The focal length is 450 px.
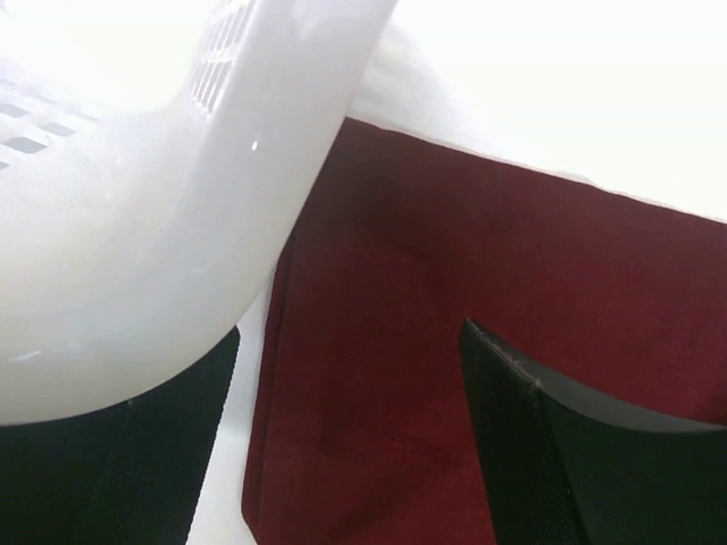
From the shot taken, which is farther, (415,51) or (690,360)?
(690,360)

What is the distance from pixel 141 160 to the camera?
0.143 metres

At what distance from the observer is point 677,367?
0.209 metres

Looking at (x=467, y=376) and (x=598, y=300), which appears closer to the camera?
(x=467, y=376)

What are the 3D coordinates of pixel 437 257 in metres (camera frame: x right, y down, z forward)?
(0.029, -0.007, 0.173)

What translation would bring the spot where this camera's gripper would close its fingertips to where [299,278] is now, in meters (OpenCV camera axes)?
(-0.018, -0.016, 0.017)

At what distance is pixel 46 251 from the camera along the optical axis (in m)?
0.149

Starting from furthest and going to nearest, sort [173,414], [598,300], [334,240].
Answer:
1. [598,300]
2. [334,240]
3. [173,414]

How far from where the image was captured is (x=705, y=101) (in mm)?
172

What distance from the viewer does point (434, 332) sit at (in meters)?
0.182

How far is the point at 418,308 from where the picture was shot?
17.8 cm

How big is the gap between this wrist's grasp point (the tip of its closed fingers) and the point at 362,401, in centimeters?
5.2

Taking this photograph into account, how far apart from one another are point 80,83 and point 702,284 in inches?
10.00

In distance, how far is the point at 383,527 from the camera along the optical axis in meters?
0.208

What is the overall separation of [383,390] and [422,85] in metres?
0.119

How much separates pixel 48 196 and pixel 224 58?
0.240ft

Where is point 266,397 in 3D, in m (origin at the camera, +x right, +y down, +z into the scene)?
(-0.039, 0.049, 0.179)

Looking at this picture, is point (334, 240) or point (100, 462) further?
point (334, 240)

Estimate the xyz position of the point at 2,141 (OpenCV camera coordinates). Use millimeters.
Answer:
(-110, -41, 135)

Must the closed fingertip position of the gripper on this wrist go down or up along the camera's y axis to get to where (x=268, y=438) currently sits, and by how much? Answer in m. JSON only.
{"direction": "down", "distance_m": 0.051}

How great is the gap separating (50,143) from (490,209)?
151mm

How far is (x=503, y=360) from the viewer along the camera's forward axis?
10.6 cm

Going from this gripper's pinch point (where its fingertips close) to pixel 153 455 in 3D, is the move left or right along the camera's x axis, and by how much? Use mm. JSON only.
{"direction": "left", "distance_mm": 37}

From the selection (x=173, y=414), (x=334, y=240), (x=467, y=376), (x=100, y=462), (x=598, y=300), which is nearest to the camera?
(x=100, y=462)

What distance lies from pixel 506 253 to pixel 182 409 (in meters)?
0.129

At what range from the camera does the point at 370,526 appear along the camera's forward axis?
8.13 inches

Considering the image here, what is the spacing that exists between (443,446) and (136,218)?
0.156 metres
